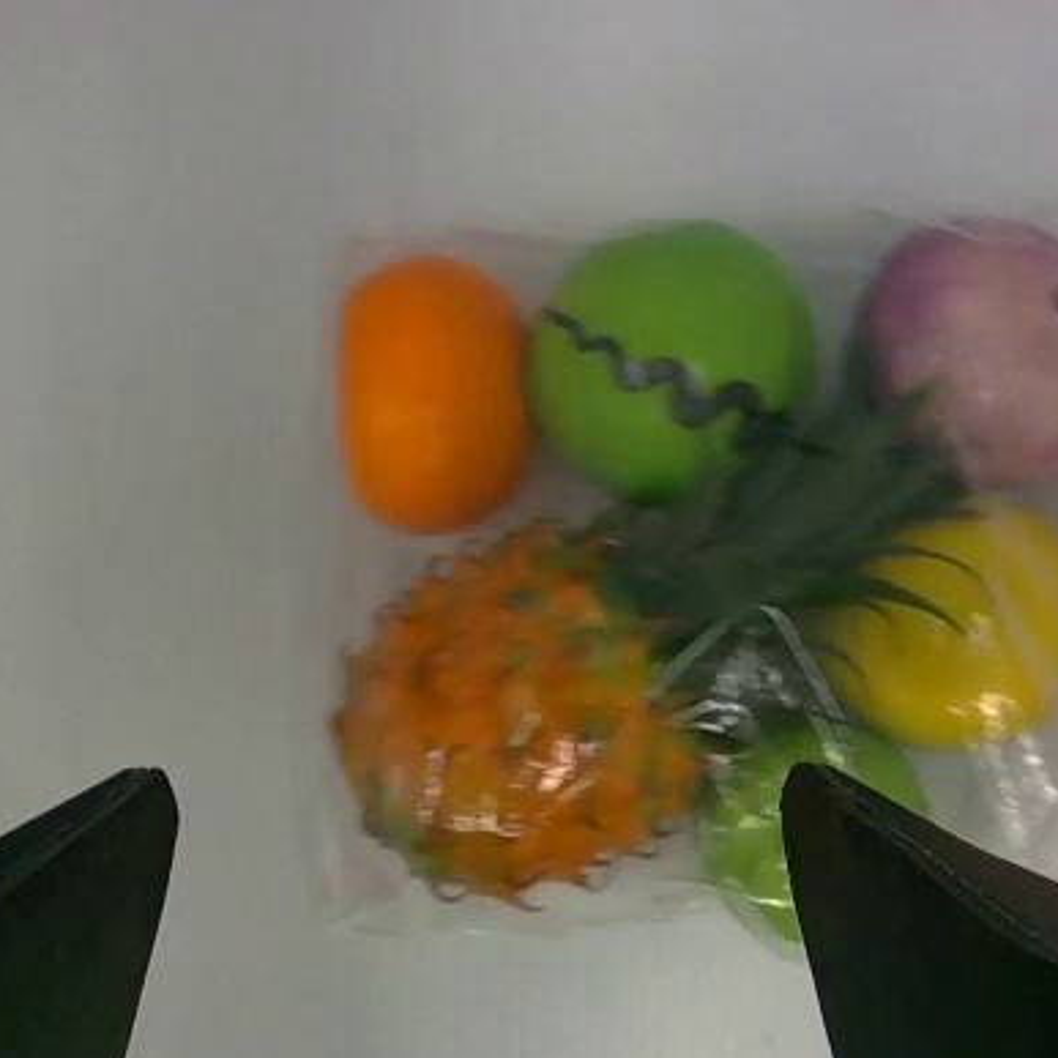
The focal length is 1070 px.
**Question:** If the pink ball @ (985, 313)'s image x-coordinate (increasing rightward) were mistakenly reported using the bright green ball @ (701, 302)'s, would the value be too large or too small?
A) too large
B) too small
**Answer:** B

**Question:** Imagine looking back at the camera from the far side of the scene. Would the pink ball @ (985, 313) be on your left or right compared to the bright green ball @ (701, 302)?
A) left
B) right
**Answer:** A

